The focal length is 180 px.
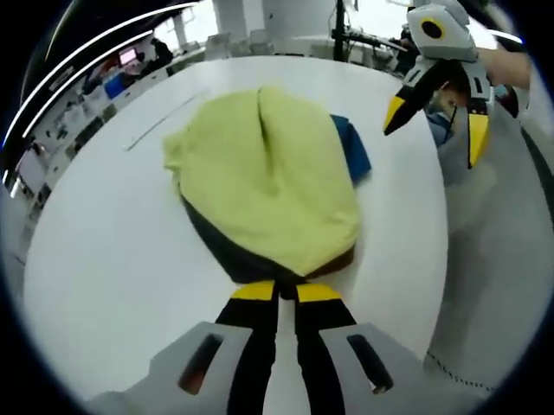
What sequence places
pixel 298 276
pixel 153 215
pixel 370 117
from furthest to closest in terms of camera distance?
pixel 370 117 → pixel 153 215 → pixel 298 276

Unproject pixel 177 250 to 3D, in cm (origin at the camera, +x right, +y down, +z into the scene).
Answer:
(-10.8, 4.8, 16.0)

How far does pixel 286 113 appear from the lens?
0.506 feet

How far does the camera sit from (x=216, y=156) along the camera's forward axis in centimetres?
14.6

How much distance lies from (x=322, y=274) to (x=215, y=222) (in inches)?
3.80

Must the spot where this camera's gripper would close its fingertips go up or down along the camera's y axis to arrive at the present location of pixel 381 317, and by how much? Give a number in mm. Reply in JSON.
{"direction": "down", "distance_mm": 46}

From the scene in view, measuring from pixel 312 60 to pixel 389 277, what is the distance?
771 millimetres

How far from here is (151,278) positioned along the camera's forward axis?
0.463 feet

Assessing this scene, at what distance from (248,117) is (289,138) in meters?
0.047

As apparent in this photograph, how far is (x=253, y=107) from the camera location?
0.158 meters

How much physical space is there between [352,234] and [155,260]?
19.1cm

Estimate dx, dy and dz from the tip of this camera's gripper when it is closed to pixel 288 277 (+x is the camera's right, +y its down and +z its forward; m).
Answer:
(0.005, -0.002, -0.012)

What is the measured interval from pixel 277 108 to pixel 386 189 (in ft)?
0.489

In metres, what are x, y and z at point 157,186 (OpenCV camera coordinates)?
(-0.177, -0.023, 0.213)

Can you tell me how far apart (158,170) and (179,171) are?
95 mm

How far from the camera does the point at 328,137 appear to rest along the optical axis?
150mm

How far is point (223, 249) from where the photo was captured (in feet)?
0.452

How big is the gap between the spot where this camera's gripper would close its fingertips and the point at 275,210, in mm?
46

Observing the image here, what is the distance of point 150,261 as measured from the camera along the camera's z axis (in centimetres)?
15.2

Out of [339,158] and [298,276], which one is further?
[339,158]

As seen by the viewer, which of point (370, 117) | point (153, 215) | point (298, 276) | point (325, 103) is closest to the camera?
point (298, 276)

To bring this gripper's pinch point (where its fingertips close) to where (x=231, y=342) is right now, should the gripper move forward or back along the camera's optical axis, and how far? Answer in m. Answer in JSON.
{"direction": "back", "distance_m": 0.075}

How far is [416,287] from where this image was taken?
125 millimetres

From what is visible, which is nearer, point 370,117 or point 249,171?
point 249,171

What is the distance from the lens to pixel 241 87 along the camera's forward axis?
0.390 meters

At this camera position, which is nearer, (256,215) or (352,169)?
(256,215)

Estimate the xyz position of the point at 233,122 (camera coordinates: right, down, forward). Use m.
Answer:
(-0.047, -0.074, 0.153)
